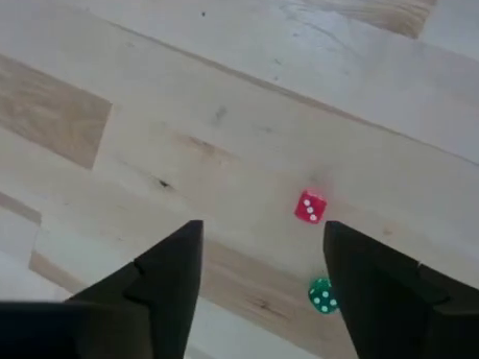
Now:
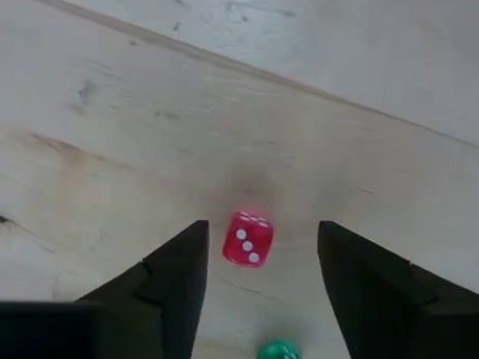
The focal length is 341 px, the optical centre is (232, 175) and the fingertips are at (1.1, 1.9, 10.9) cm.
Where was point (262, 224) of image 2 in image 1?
[320, 198]
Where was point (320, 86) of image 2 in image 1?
[365, 117]
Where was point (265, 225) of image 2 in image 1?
[322, 199]
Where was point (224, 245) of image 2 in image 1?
[296, 208]
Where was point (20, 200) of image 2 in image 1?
[177, 174]
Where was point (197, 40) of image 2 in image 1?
[289, 86]
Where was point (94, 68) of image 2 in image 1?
[225, 100]
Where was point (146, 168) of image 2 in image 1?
[253, 160]
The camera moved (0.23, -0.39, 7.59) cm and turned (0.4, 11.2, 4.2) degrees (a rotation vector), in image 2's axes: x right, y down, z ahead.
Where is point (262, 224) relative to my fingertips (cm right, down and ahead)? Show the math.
In image 1: (320, 198)
Lens distortion: small
Corrected for the turn = (320, 198) rotated by (-0.4, -11.2, -4.2) degrees = (253, 196)
Shift in y = 196 - 224 = -28 px
Pixels from centre = 196 - 175 = 21 px
Depth = (focal length × move down - pixels from centre × move ahead) / shift = (341 × (-0.39) - 21 × 7.59) / (-28) = (-132.99 - 159.39) / (-28) = -292.38 / (-28) = 10.4 cm
Right of the camera = (x - centre x) × depth / focal length = (262 - 232) × 10.4 / 341 = 0.9 cm
Down from the camera = (y - centre y) × depth / focal length = (224 - 175) × 10.4 / 341 = 1.5 cm
Offset = (right, down, depth) - fingertips = (0.9, 1.5, 10.4) - (1.1, 1.9, 10.9) = (-0.2, -0.4, -0.5) cm
Would the fingertips close on that exact spot? yes
